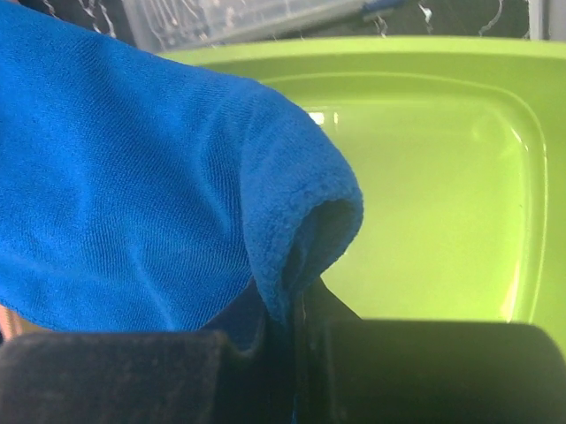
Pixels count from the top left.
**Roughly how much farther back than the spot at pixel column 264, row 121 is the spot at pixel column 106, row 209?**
30 millimetres

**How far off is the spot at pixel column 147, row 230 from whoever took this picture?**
165 millimetres

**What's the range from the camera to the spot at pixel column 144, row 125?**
161 millimetres

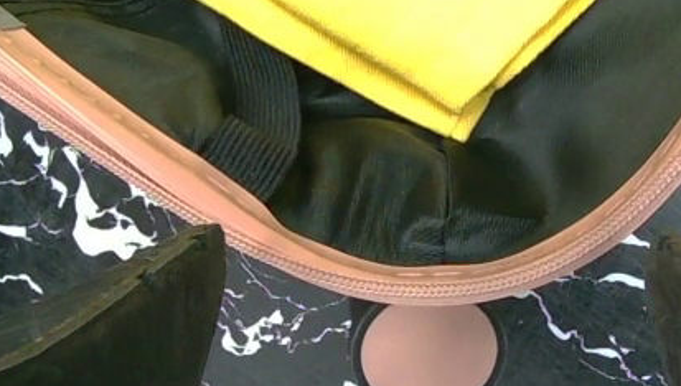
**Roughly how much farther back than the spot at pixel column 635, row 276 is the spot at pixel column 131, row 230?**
61 millimetres

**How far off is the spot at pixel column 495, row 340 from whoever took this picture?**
239 millimetres

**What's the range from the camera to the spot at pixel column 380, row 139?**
226 millimetres

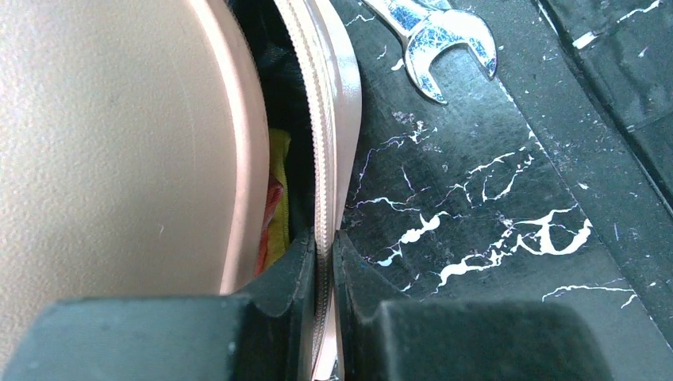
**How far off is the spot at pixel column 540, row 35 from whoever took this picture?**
179 millimetres

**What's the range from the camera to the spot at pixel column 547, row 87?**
183 millimetres

